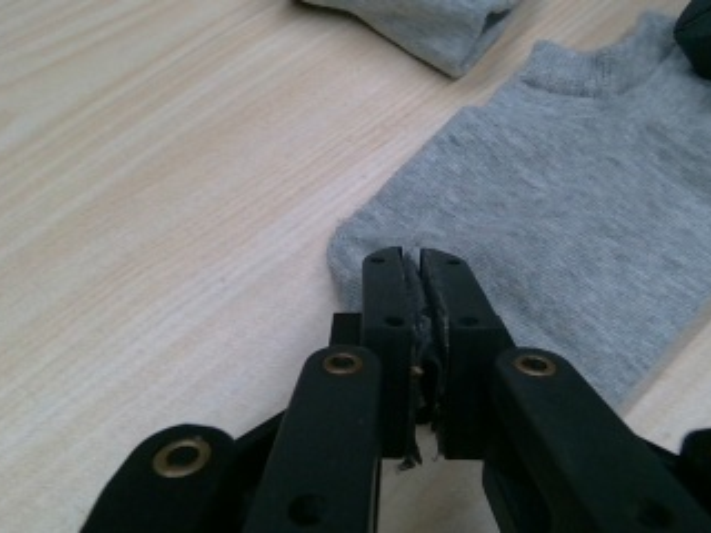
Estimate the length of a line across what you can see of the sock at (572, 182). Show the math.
Physical size ≈ 8.0 cm
Endpoints: (489, 103), (702, 304)
Apparent size = sqrt((702 - 489)^2 + (304 - 103)^2) = 293 px
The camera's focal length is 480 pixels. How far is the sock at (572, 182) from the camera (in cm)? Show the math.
Depth = focal length * physical size / apparent size = 480 * 8.0 / 293 = 13.1 cm
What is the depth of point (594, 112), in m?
0.144
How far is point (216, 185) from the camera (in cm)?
14.0
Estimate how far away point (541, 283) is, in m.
0.102
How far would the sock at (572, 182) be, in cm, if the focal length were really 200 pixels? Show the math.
Depth = focal length * physical size / apparent size = 200 * 8.0 / 293 = 5.5 cm
